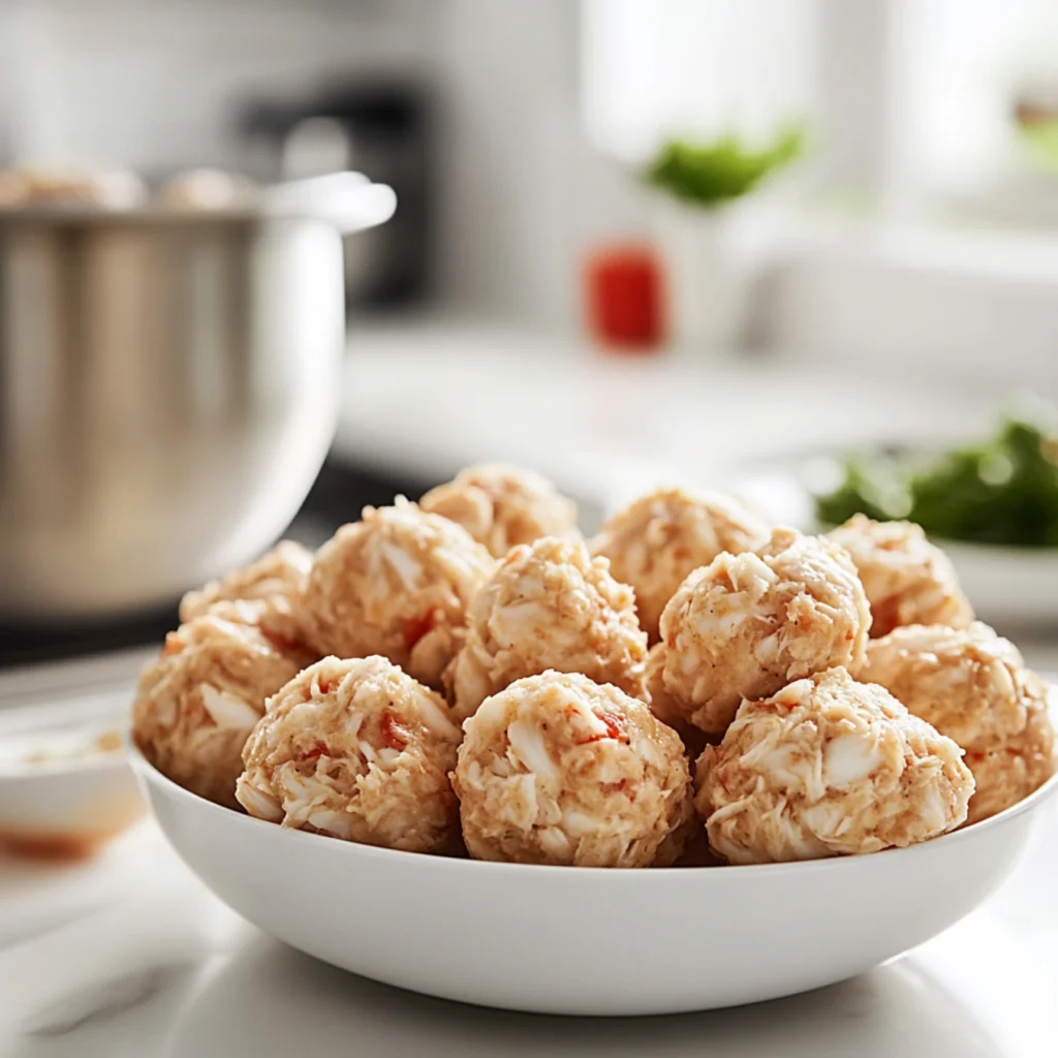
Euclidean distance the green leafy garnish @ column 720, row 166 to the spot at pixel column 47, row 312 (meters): 0.7
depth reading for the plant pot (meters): 1.6
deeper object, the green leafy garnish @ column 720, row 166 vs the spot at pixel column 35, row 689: green leafy garnish @ column 720, row 166
